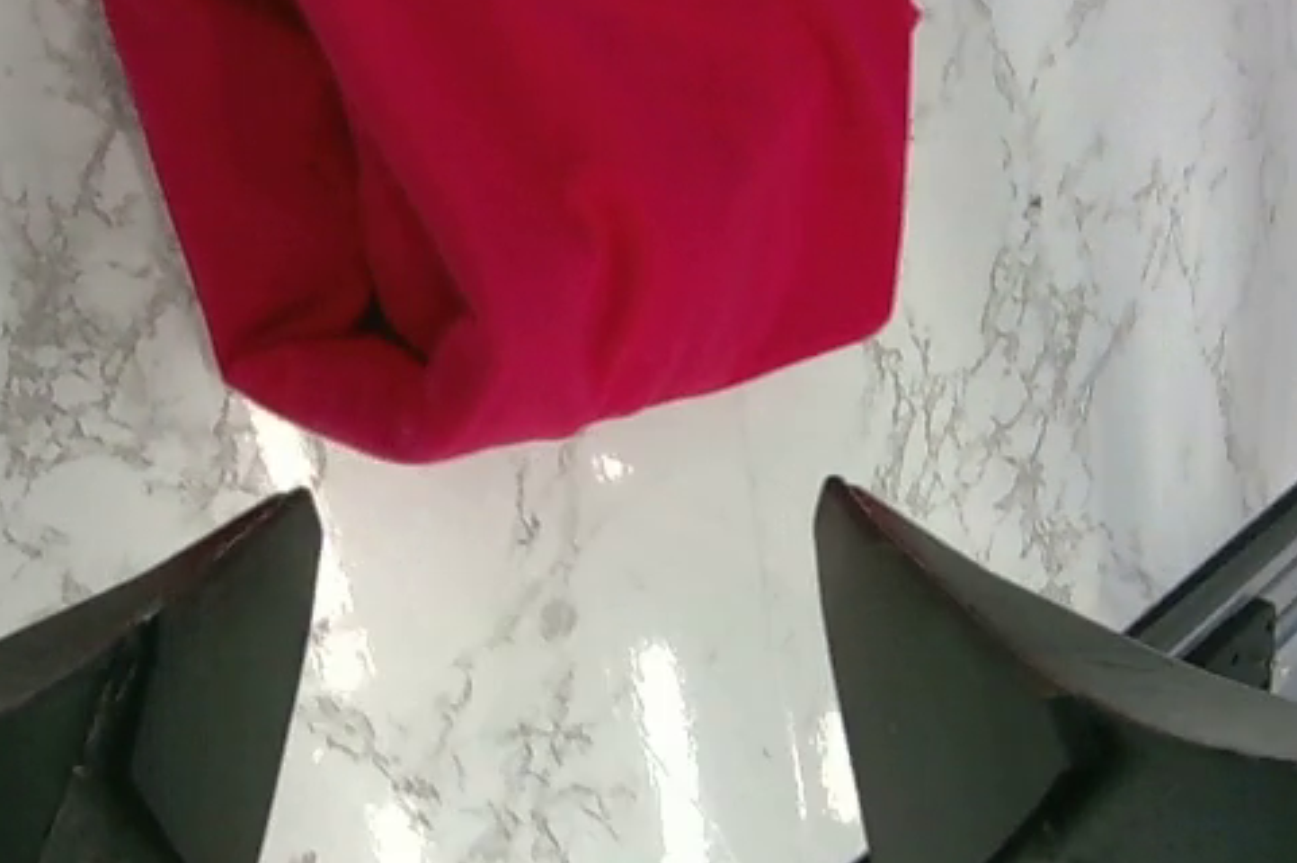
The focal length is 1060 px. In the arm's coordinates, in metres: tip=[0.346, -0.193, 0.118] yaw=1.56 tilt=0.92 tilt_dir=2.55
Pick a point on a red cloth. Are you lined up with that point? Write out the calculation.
Red cloth: pixel (513, 28)
Spot straight below the gripper: (316, 419)
Offset right in the image: about 0.035 m
Offset up in the image: about 0.079 m
Image right, in the arm's axes = (cos(yaw), sin(yaw)) = (cos(1.56), sin(1.56)) = (0.011, 1.000)
Image up, in the arm's axes = (-sin(yaw), cos(yaw)) = (-1.000, 0.011)
Move = offset right * image right + offset up * image up = 0.035 * (0.011, 1.000) + 0.079 * (-1.000, 0.011) = (-0.079, 0.036) m
Goal = tip + move = (0.346, -0.193) + (-0.079, 0.036) = (0.267, -0.157) m
Distance to move = sqrt((-0.079)^2 + 0.036^2) = 0.087 m
Lined up (within 0.02 m)? 0.087 >= 0.02, so no
